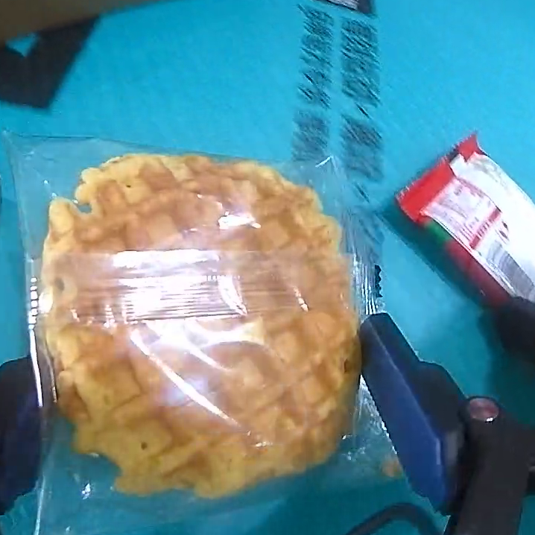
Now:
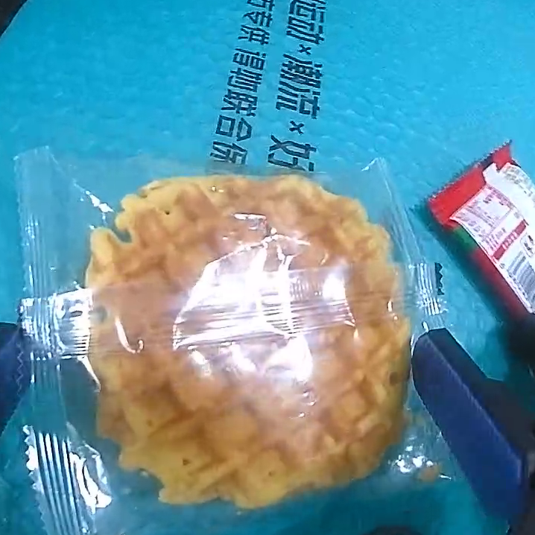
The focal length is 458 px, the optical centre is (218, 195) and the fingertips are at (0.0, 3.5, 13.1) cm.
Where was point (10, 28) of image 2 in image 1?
[64, 86]
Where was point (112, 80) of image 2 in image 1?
[176, 142]
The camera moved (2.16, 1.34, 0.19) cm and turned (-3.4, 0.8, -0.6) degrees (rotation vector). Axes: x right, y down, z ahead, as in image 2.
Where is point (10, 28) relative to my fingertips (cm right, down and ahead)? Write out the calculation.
Match in image 1: (64, 86)
Lens distortion: too large to triangulate
Estimated depth ≈ 15.8 cm
Right of the camera ≈ -8.2 cm
Down from the camera ≈ -6.5 cm
From the fingertips = (right, down, depth) - fingertips = (-8.2, -6.5, 15.8) - (0.0, 3.5, 13.1) = (-8.2, -10.0, 2.7) cm
Is that point where the fingertips would close? no
